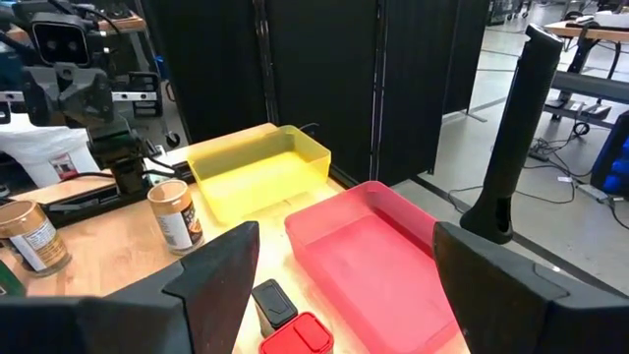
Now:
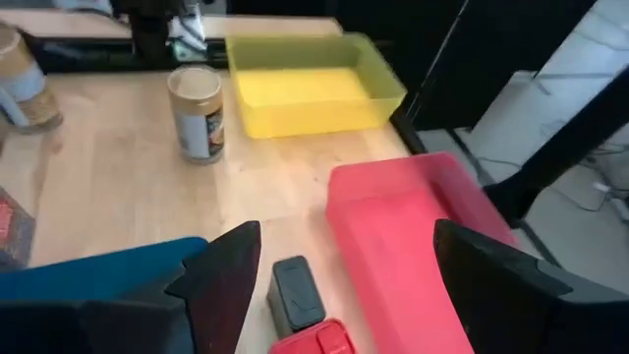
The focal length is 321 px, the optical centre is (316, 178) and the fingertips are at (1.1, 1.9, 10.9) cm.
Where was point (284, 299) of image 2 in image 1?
[263, 309]
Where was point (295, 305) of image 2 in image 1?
[272, 311]
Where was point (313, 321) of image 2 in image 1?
[288, 317]
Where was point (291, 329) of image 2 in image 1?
[273, 328]
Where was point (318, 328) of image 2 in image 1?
[294, 321]
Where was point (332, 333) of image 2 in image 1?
[305, 321]
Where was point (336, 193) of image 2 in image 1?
[294, 234]
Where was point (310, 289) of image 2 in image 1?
[282, 297]
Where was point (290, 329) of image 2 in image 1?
[272, 328]
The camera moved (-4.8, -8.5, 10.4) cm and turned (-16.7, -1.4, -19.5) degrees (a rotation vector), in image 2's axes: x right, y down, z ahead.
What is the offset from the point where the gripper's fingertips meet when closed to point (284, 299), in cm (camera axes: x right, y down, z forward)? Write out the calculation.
Match in image 1: (263, 309)
Lens distortion: small
With the camera's turn undone = (263, 309) rotated by (16.7, 1.4, 19.5) degrees = (251, 189)
Disparity in y = 189 - 299 = -110 px
Pixels from centre = 189 - 178 = 11 px
Depth = (focal length × move down - pixels from centre × move ahead) / disparity = (321 × (-8.5) - 11 × 10.4) / (-110) = (-2728.5 - 114.4) / (-110) = -2842.9 / (-110) = 25.8 cm
Right of the camera = (x - centre x) × depth / focal length = (284 - 316) × 25.8 / 321 = -2.6 cm
Down from the camera = (y - centre y) × depth / focal length = (299 - 178) × 25.8 / 321 = 9.7 cm
From the fingertips = (right, down, depth) - fingertips = (-2.6, 9.7, 25.8) - (1.1, 1.9, 10.9) = (-3.7, 7.8, 14.9) cm
If I closed now, would that point be between the fingertips? no
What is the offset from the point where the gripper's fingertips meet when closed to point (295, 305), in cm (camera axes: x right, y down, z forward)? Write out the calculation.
Match in image 1: (272, 311)
Lens distortion: small
With the camera's turn undone = (272, 311) rotated by (16.7, 1.4, 19.5) degrees = (259, 193)
Disparity in y = 193 - 305 = -112 px
Pixels from centre = 193 - 178 = 15 px
Depth = (focal length × move down - pixels from centre × move ahead) / disparity = (321 × (-8.5) - 15 × 10.4) / (-112) = (-2728.5 - 156) / (-112) = -2884.5 / (-112) = 25.8 cm
Right of the camera = (x - centre x) × depth / focal length = (295 - 316) × 25.8 / 321 = -1.7 cm
Down from the camera = (y - centre y) × depth / focal length = (305 - 178) × 25.8 / 321 = 10.2 cm
From the fingertips = (right, down, depth) - fingertips = (-1.7, 10.2, 25.8) - (1.1, 1.9, 10.9) = (-2.8, 8.3, 14.9) cm
If I closed now, would that point be between the fingertips? no
